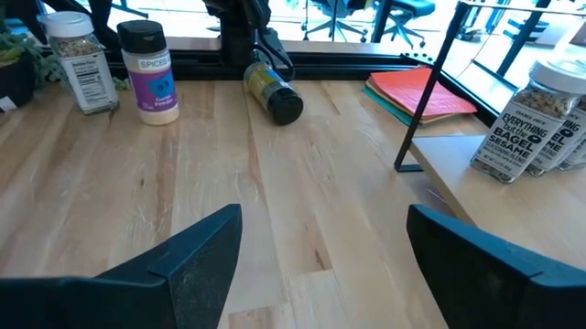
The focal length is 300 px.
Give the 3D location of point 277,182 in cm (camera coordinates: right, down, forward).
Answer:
(-2.2, 1.8, 31.6)

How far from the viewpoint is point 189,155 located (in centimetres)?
33.1

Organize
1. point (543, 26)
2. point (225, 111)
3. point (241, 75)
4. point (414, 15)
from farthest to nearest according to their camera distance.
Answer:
point (543, 26)
point (414, 15)
point (241, 75)
point (225, 111)

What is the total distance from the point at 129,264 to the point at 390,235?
25.4 centimetres

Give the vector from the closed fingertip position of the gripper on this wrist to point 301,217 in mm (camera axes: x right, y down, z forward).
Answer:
(-7, 31, 176)

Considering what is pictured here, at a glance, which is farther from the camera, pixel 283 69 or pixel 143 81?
pixel 283 69

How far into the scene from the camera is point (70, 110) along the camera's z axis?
0.370 meters

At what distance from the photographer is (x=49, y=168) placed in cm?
29.4

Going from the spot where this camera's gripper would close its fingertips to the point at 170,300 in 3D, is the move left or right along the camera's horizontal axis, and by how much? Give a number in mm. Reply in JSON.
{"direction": "left", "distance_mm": 36}

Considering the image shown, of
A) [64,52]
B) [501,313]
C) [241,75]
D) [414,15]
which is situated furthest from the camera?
[414,15]

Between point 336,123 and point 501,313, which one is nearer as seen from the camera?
point 501,313

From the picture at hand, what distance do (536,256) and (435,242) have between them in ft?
0.082

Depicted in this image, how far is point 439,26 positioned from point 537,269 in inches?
153.24

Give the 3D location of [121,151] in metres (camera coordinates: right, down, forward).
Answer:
(-0.195, -0.016, 0.324)

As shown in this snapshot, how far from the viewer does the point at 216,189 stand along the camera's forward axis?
29.8 centimetres

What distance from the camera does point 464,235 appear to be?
0.255ft

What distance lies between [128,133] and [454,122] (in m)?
0.454

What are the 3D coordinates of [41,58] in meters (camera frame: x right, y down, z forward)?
(-0.321, -0.133, 0.366)

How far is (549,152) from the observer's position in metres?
0.283

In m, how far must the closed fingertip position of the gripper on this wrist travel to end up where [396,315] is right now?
0.163

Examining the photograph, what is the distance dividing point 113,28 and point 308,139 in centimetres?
30.1

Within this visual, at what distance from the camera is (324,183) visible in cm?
32.3

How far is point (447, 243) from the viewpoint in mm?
81

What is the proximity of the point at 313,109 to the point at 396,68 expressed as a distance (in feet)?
0.701

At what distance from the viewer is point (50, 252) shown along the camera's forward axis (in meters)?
0.229

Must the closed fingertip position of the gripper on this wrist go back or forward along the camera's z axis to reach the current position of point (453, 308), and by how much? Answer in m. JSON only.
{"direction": "back", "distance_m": 0.029}

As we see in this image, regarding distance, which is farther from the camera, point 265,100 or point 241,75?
point 241,75
